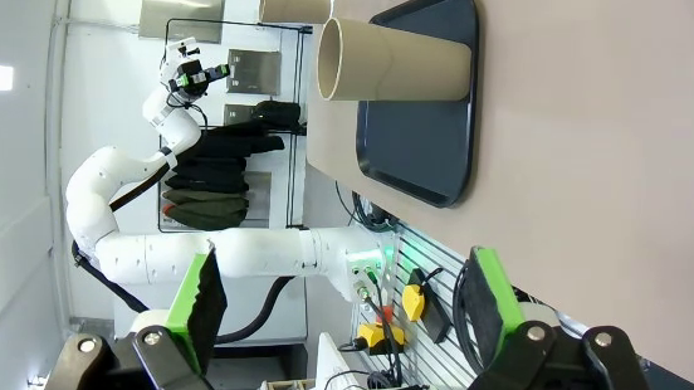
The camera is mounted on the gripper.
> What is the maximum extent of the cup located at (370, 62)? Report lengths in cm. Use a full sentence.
The true length of the cup located at (370, 62), not its pixel size, is 16.8 cm.
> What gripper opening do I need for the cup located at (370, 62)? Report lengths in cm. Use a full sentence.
The cup located at (370, 62) has a width of 7.2 cm.
